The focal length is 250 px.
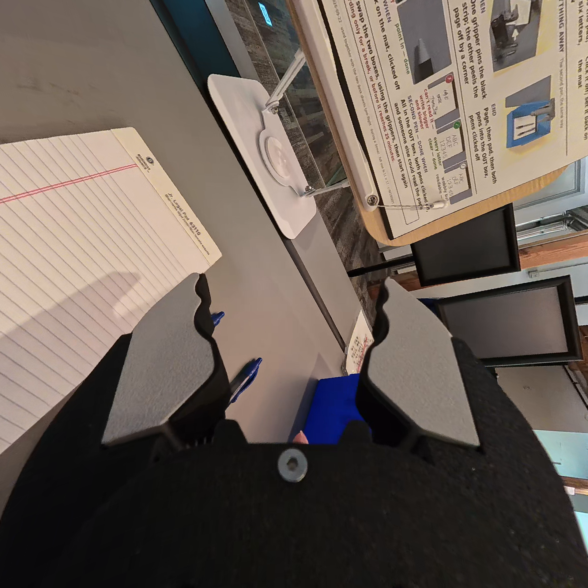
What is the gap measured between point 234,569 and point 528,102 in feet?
1.322

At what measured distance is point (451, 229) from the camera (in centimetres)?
88.3

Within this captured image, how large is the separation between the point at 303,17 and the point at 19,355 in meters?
0.330

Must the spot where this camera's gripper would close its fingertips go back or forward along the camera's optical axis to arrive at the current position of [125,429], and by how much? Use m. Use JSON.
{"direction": "back", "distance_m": 0.085}

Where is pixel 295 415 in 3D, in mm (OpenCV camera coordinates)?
(3, 155, 315)

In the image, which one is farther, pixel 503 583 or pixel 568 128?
pixel 568 128

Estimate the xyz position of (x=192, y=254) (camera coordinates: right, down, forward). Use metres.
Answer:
(-0.096, -0.037, 0.232)

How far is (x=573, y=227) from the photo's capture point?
330.8 cm

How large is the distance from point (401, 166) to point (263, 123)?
230 mm

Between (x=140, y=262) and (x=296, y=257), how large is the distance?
242mm

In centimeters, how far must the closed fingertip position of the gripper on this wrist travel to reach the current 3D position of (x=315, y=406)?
25.8

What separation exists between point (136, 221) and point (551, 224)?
5.153 metres

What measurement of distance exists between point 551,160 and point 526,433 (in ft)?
1.185

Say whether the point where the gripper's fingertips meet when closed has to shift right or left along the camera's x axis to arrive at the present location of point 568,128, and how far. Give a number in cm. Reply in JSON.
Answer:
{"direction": "right", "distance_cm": 29.0}

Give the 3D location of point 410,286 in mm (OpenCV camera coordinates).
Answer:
(1359, -87, 2869)

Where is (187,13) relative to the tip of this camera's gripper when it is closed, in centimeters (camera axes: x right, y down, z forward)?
(-12.5, -32.2, 15.0)

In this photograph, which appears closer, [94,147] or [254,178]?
[94,147]

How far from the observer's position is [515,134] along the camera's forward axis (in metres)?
0.263

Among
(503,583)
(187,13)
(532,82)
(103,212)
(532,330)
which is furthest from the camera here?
(532,330)

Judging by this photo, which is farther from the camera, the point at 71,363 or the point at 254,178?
the point at 254,178

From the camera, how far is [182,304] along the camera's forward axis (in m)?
0.098

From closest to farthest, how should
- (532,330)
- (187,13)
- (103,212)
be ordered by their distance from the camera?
(103,212), (187,13), (532,330)

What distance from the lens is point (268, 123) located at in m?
0.387

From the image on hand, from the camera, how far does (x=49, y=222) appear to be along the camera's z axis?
151 millimetres

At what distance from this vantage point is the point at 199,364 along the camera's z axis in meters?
0.073

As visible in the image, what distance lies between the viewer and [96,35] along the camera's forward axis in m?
0.198

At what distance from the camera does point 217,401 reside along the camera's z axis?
7.1cm
